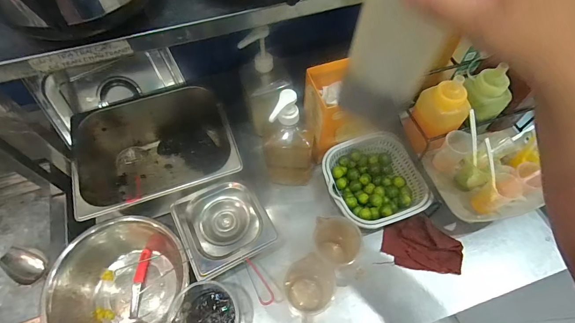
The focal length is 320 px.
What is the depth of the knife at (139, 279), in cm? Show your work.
Opposite edges: (146, 248), (130, 318)
Actual span parallel to the image plane ≈ 15.1 cm
Apparent span = sqrt((146 - 130)^2 + (318 - 248)^2) = 72 px
Distance from the camera = focal length * actual span / apparent span = 320 * 15.1 / 72 = 67.1 cm
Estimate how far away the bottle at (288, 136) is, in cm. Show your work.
Opposite edges: (283, 89), (291, 185)
Actual span parallel to the image plane ≈ 21.1 cm
Apparent span = sqrt((291 - 283)^2 + (185 - 89)^2) = 96 px
Distance from the camera = focal length * actual span / apparent span = 320 * 21.1 / 96 = 70.3 cm
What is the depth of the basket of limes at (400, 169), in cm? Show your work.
Opposite edges: (351, 138), (394, 222)
Actual span parallel to the image plane ≈ 21.6 cm
Apparent span = sqrt((394 - 351)^2 + (222 - 138)^2) = 94 px
Distance from the camera = focal length * actual span / apparent span = 320 * 21.6 / 94 = 73.5 cm
